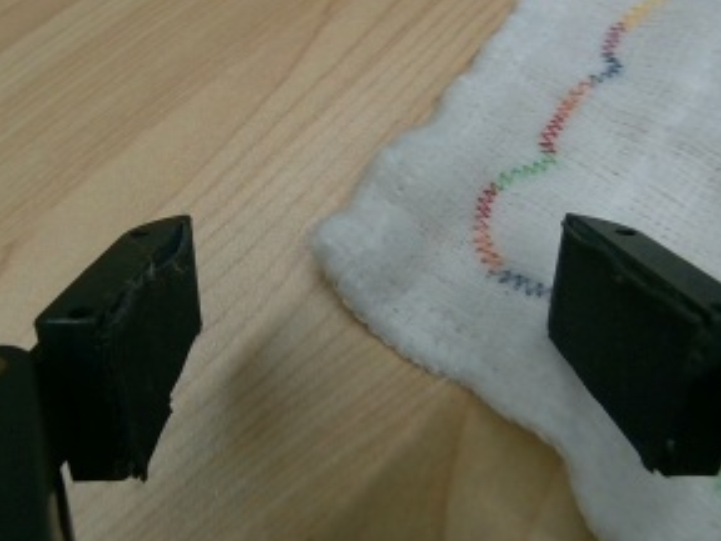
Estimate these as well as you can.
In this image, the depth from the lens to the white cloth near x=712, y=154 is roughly 5.4 in.
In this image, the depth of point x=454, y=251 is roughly 5.0 in.
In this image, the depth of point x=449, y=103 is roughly 5.6 in.
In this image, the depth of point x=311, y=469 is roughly 4.2 in.
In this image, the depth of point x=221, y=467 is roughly 4.2 in.
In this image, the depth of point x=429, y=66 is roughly 5.8 in.
